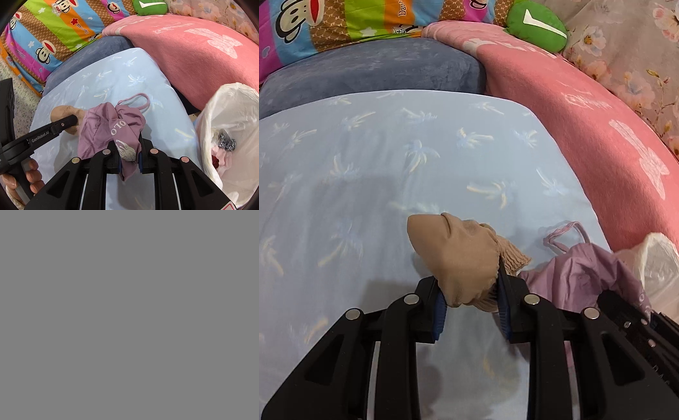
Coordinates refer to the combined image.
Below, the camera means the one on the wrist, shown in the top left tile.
> Based on this photo, what's the distance between the surface at <63, 113> and the purple pouch at <111, 129> (inches)? Just the number.
4.4
> I'd like to know which is nearer the camera: the purple pouch at <111, 129> or the surface at <63, 76>.
purple pouch at <111, 129>
> Give me the range from the camera to the surface at <164, 33>. Measure in inches. Just the number.
10.8
> Distance from the surface at <164, 33> to the surface at <146, 158> (inches)? Just the number.
15.3
> From the camera's viewpoint, is the surface at <170, 117> closer in than the surface at <146, 158>?
No
> What's the depth of the surface at <131, 106> in this frame (inches)? Just the number.
7.6
> What is the direct line distance between the surface at <170, 117> and the surface at <139, 192> (inches)? Just the number.
5.1
> What distance is the surface at <63, 113> from the camera at (inches)? Just the number.
5.8
